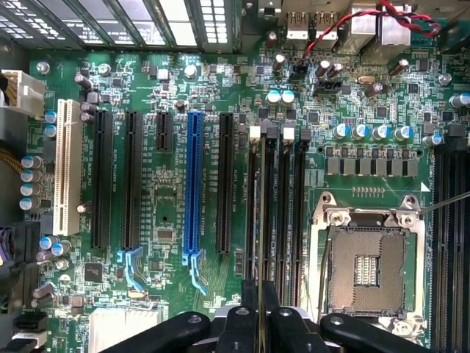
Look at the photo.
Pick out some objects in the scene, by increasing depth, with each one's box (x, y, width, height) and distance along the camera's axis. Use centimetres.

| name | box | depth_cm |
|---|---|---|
| red cable | [304, 0, 137, 57] | 16.4 |
| black expansion slot | [260, 127, 18, 153] | 17.5 |
| white power connector | [0, 69, 46, 51] | 17.6 |
| white PCI slot | [53, 99, 30, 136] | 18.0 |
| black expansion slot | [290, 129, 21, 177] | 18.3 |
| blue expansion slot | [182, 112, 24, 183] | 18.3 |
| green motherboard | [31, 46, 439, 307] | 18.7 |
| black RAM slot | [156, 112, 17, 41] | 18.8 |
| white power connector | [12, 331, 36, 18] | 18.8 |
| black expansion slot | [121, 112, 21, 139] | 18.8 |
| black expansion slot | [90, 110, 23, 140] | 18.8 |
| black expansion slot | [216, 113, 18, 141] | 18.9 |
| black expansion slot | [431, 146, 39, 207] | 19.1 |
| black RAM slot | [275, 145, 16, 160] | 19.1 |
| black expansion slot | [245, 143, 13, 136] | 19.2 |

